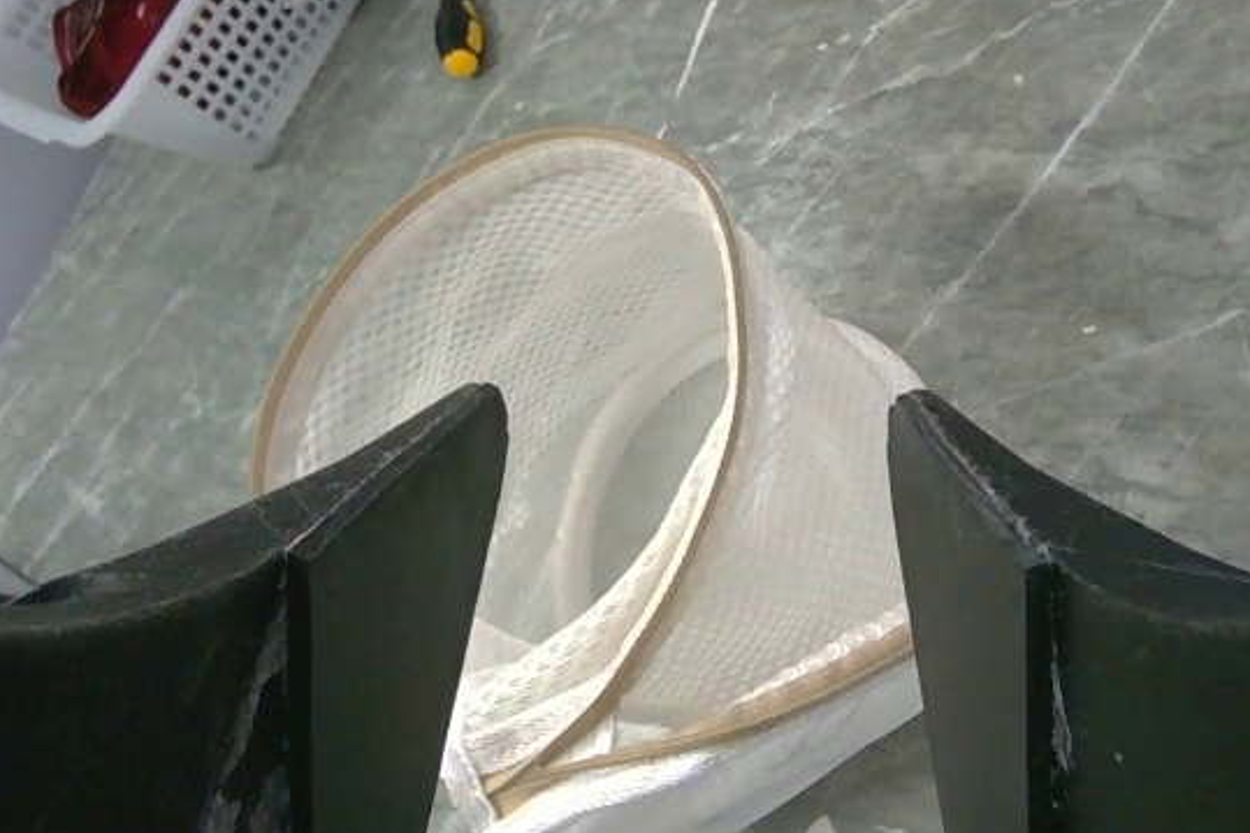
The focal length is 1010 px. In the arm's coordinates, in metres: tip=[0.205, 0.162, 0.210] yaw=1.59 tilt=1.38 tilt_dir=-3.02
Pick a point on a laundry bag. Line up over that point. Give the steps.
Laundry bag: at (685, 669)
Where the gripper would land: (1044, 618)
Error right in the image ≈ -0.041 m
Error up in the image ≈ -0.026 m
Image right, in the arm's axes = (cos(yaw), sin(yaw)) = (cos(1.59), sin(1.59)) = (-0.019, 1.000)
Image up, in the arm's axes = (-sin(yaw), cos(yaw)) = (-1.000, -0.019)
Move = error right * image right + error up * image up = -0.041 * (-0.019, 1.000) + (-0.026) * (-1.000, -0.019) = (0.027, -0.041) m
Target = tip + move = (0.205, 0.162) + (0.027, -0.041) = (0.232, 0.121) m
Length of the move = sqrt(0.027^2 + (-0.041)^2) = 0.049 m
Lined up to begin with (within 0.02 m)? 0.049 >= 0.02, so no
